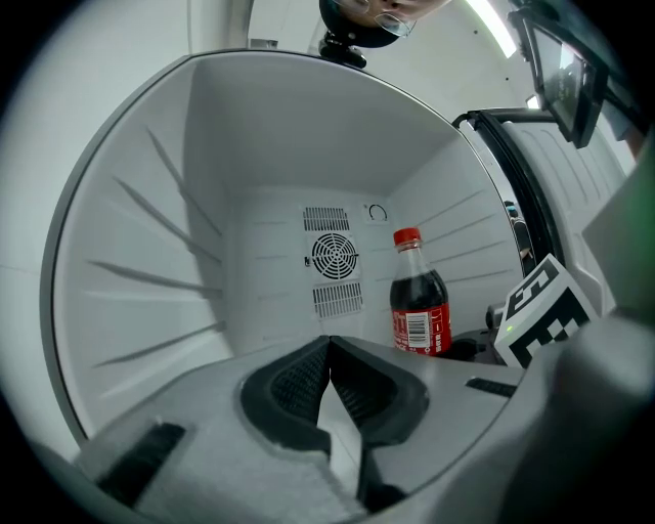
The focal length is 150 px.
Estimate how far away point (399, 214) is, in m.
0.328
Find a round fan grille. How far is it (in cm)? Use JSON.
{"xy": [333, 252], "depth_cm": 27.2}
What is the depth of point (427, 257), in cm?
27.5
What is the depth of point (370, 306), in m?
0.277
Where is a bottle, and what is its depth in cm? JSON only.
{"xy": [420, 295], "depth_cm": 13.3}
